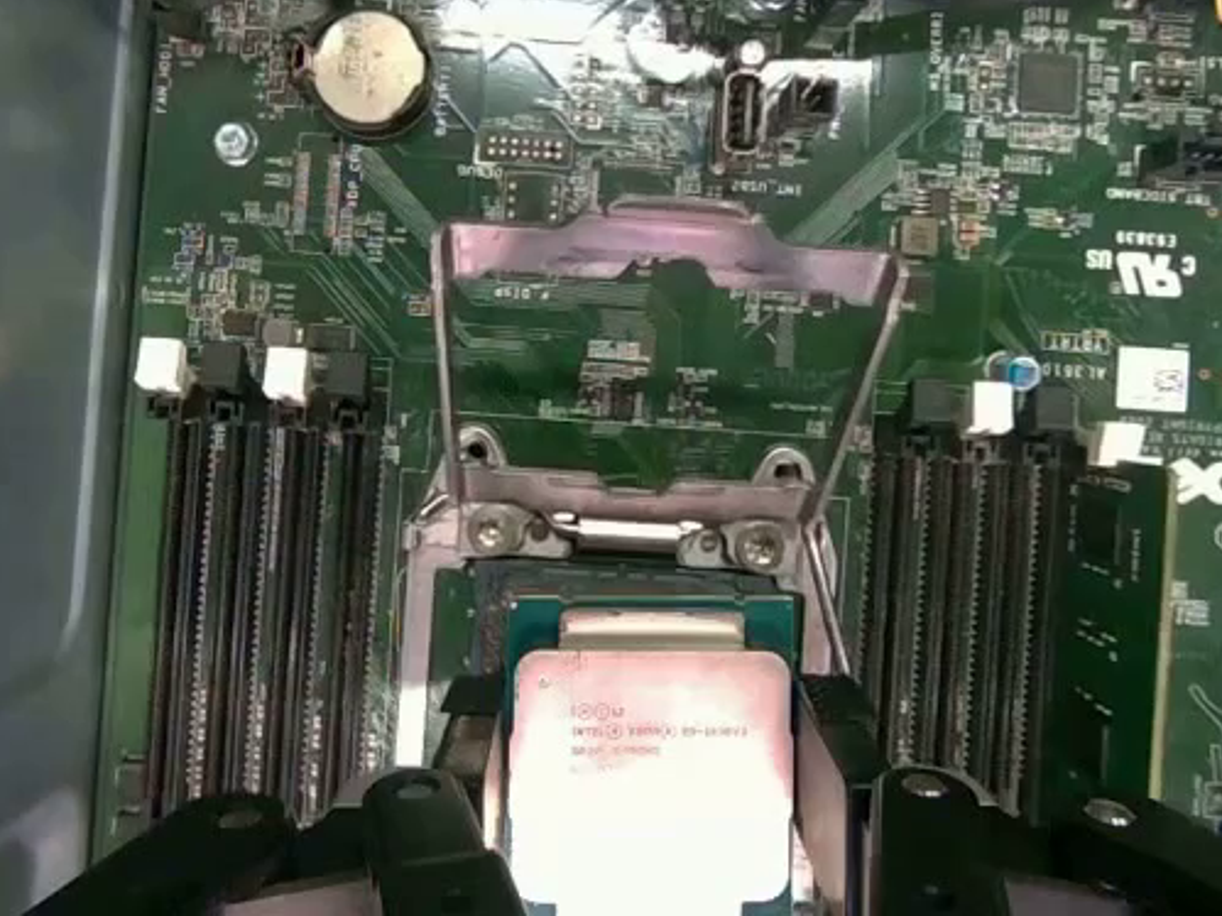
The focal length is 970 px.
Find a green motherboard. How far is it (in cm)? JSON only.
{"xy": [1113, 199], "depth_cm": 17.8}
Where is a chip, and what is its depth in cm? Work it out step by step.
Position in the image: (1046, 72)
Edges: (1017, 84), (1078, 84)
Apparent size = 1078 - 1017 = 61 px
True size ≈ 1.1 cm
Depth = focal length · true size / apparent size = 970 · 1.1 / 61 = 17.5 cm
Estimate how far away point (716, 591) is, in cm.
14.9
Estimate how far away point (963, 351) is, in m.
0.176
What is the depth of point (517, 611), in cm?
14.5
